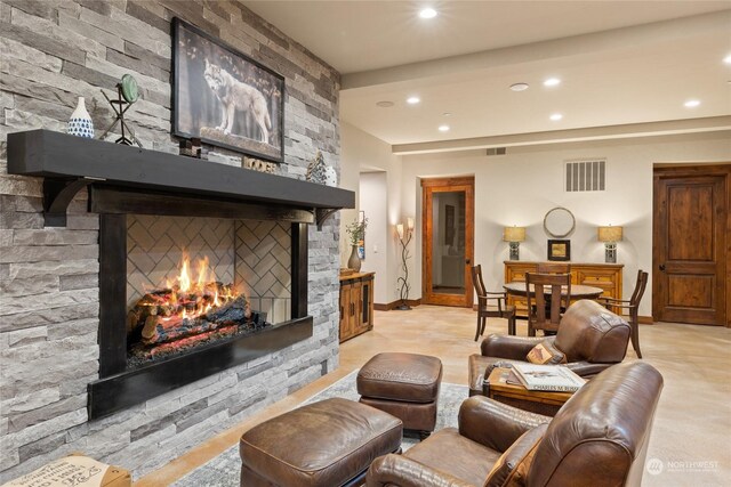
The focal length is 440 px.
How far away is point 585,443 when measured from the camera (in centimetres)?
103

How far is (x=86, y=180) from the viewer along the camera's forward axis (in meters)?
1.90

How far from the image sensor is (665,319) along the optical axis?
706cm

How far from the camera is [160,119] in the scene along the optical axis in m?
2.55

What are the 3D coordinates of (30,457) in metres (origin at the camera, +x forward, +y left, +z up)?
(1.93, 1.47, -0.94)

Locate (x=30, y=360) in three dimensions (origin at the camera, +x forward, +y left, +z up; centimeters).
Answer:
(192, 146, -51)

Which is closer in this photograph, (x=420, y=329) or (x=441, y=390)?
(x=441, y=390)

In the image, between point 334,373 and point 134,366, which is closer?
point 134,366

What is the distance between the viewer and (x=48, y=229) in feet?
6.53

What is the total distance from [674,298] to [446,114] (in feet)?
15.7

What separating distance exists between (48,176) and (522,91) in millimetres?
4514

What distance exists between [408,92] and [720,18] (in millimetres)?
2721

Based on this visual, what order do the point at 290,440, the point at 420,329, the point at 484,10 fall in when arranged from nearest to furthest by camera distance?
the point at 290,440 → the point at 484,10 → the point at 420,329

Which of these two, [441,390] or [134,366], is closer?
[134,366]

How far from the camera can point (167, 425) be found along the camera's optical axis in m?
2.57

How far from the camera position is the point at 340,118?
608cm

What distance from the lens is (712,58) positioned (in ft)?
12.9

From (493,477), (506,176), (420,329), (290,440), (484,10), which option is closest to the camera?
(493,477)

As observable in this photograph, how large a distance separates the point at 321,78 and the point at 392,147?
3818 millimetres

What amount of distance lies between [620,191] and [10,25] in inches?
299

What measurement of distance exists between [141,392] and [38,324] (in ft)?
2.12

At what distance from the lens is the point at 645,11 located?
126 inches

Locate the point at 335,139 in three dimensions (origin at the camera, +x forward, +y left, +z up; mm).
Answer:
(4453, 306, 1050)
